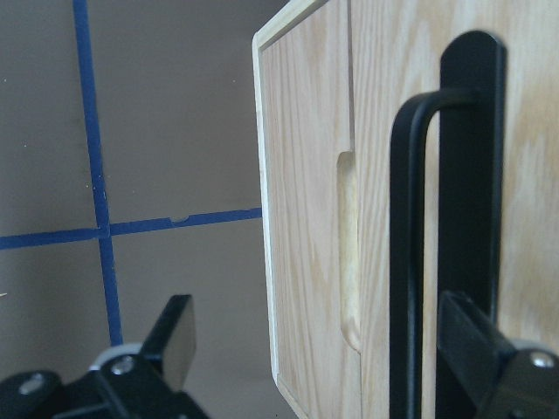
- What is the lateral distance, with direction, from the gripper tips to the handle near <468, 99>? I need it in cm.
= right 5.3
